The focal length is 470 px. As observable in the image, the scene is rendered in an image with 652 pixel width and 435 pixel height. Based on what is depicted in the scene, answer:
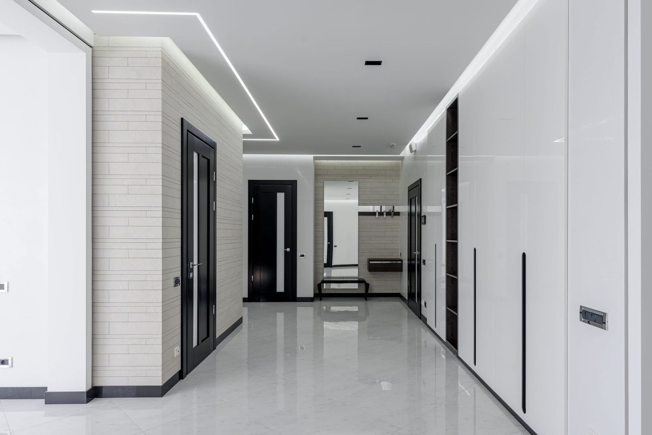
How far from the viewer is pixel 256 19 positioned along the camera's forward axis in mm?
3572

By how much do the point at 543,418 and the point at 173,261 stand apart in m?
3.29

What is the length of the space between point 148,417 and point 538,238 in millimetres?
3151

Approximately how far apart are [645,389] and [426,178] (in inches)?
204

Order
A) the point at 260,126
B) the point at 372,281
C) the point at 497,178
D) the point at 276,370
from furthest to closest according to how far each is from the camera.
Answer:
the point at 372,281, the point at 260,126, the point at 276,370, the point at 497,178

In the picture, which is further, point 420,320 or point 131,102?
point 420,320

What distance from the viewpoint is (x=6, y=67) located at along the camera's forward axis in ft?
13.6

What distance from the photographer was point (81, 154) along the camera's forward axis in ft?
13.0

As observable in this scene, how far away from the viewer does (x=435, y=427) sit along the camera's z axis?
332 centimetres

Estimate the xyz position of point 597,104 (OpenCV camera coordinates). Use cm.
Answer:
(139, -57, 235)

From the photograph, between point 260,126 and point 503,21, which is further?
point 260,126

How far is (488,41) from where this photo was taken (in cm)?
402

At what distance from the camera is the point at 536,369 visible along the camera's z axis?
3.06m

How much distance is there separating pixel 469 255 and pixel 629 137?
8.87ft

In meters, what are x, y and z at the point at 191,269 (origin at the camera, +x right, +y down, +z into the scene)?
(-1.39, 0.54, 4.89)

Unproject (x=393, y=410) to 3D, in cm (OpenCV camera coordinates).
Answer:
(55, 155, 367)

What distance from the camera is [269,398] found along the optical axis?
3.99m

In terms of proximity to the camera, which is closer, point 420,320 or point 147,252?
point 147,252

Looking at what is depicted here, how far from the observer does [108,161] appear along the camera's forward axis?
4091 mm

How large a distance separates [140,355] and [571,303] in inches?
133

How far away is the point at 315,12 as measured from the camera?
11.3ft

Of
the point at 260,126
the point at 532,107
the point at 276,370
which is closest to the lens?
the point at 532,107

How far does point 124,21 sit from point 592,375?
3999 millimetres
